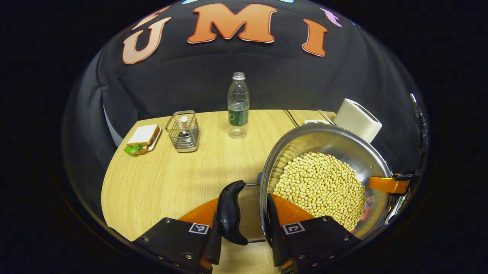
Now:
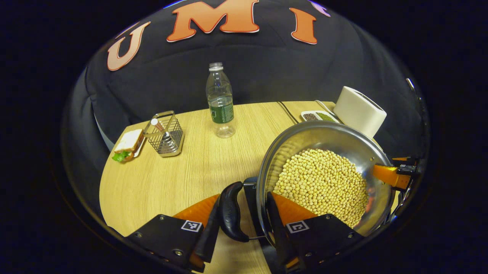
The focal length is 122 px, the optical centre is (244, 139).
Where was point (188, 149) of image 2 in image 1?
[204, 147]
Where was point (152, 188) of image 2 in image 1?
[167, 180]
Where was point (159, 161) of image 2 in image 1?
[175, 156]
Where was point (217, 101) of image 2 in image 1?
[235, 105]
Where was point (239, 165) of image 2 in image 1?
[251, 162]
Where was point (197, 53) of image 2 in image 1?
[215, 58]
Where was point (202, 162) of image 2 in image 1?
[218, 158]
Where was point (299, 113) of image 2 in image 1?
[302, 122]
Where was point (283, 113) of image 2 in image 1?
[289, 120]
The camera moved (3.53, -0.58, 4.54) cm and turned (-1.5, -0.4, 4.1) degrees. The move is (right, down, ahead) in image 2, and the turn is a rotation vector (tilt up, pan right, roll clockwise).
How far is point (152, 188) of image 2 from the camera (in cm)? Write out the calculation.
In image 1: (167, 180)
Lens distortion: too large to triangulate
Estimated depth ≈ 20.4 cm
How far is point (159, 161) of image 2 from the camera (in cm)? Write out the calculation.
In image 1: (175, 156)
Lens distortion: too large to triangulate
Estimated depth ≈ 26.3 cm
